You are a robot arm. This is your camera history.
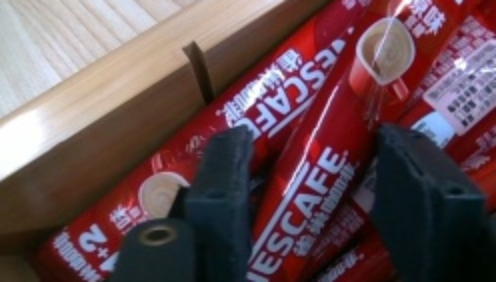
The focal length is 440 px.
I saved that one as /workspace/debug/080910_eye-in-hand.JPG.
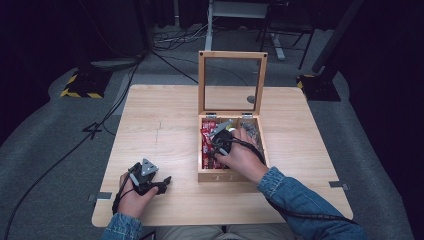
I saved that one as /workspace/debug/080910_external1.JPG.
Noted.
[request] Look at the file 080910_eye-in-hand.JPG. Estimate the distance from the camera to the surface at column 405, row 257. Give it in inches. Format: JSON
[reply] {"result_in": 2.8}
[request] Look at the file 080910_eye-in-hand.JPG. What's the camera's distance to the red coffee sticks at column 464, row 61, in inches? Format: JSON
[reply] {"result_in": 4.0}
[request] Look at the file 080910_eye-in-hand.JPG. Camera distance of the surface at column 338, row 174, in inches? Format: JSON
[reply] {"result_in": 3.8}
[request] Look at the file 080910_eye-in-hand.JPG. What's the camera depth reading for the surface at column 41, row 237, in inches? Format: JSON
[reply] {"result_in": 4.8}
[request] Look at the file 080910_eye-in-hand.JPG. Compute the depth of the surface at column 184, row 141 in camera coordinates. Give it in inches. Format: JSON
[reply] {"result_in": 4.5}
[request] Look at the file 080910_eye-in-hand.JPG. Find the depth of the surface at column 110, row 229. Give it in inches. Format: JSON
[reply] {"result_in": 4.5}
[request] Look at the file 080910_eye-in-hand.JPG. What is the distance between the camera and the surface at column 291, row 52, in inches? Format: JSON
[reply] {"result_in": 4.2}
